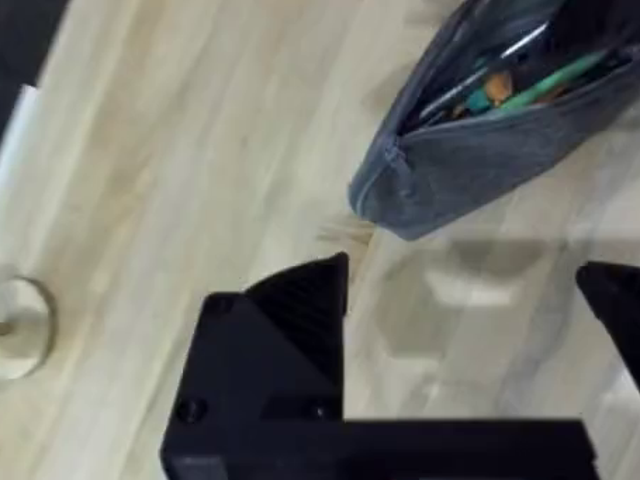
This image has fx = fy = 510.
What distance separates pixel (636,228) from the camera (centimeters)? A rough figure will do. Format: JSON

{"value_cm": 36}

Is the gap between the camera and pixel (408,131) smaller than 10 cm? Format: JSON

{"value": false}

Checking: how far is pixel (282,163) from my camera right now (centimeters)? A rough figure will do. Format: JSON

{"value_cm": 46}

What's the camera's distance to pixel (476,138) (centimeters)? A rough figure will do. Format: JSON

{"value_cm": 32}

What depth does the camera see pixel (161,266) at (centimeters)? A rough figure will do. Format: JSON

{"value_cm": 49}

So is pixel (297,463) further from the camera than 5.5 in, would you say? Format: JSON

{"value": false}

